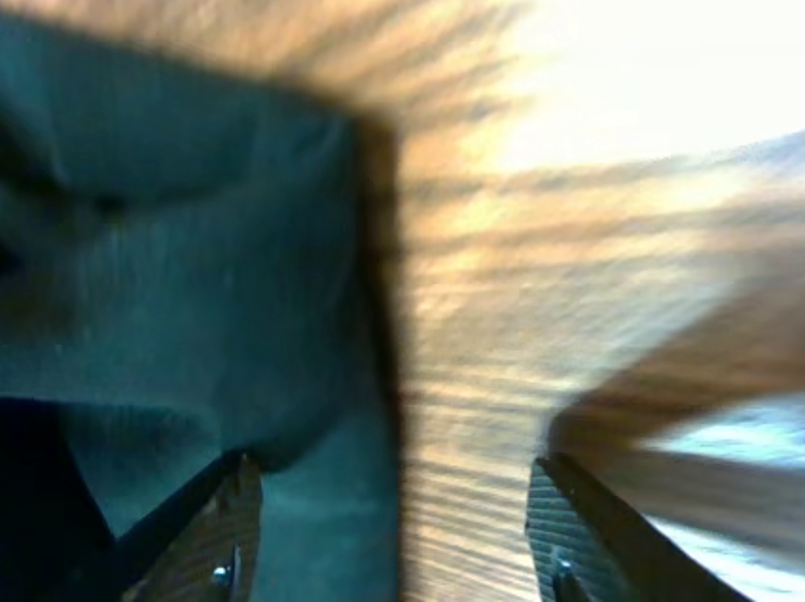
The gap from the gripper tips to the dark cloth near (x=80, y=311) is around 0.065 meters.
